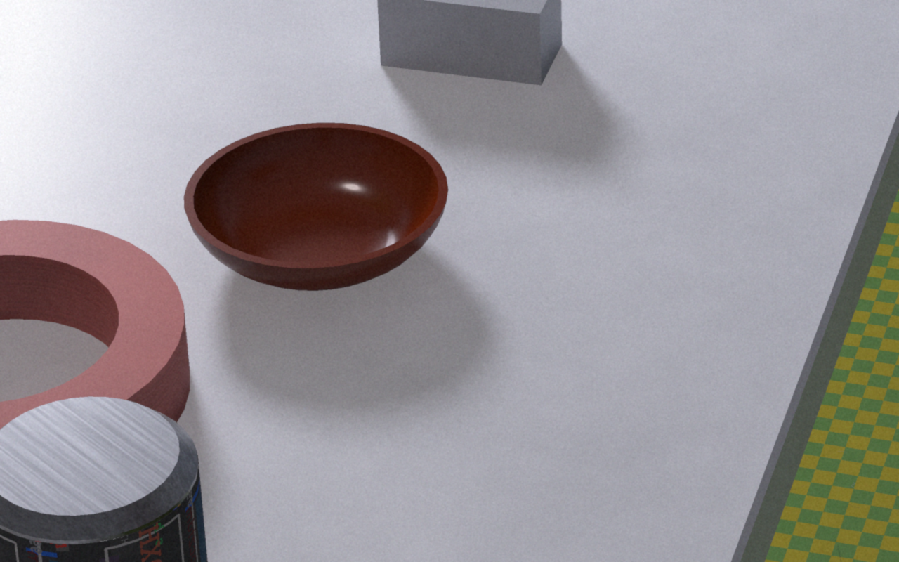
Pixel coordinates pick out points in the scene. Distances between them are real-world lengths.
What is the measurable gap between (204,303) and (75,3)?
7.69 inches

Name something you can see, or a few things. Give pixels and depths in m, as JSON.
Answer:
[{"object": "bowl", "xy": [316, 204], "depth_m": 1.141}]

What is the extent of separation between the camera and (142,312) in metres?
1.06

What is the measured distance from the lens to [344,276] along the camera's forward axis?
1085mm

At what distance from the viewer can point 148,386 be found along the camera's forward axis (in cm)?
103.1

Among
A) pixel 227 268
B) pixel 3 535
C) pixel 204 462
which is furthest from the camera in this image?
pixel 227 268

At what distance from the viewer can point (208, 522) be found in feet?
3.33

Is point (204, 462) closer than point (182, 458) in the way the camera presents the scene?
No

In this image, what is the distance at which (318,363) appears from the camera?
1077mm

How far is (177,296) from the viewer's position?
106.6 cm

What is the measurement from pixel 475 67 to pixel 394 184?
8.5cm

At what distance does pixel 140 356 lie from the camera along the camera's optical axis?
1041mm

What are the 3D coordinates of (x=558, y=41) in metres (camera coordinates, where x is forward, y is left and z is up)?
(1.219, -0.037, 0.082)

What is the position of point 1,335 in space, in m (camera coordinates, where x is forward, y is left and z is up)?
(1.094, 0.138, -0.017)

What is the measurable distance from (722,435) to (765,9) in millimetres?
245

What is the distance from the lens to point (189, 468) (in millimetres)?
820

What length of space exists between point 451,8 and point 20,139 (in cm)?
15.1

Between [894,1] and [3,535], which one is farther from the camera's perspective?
[894,1]
